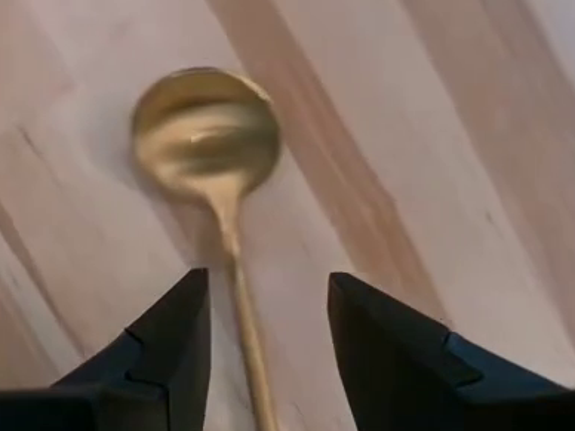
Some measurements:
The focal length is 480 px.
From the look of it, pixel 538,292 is 14.6cm from the camera.
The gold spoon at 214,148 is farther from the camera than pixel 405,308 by 4.4cm.
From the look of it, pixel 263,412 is 15.1cm from the camera.
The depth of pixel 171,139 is 13.1cm.
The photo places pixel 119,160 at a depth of 13.7cm.
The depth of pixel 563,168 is 13.8cm.
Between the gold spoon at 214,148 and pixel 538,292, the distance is 10.1cm.
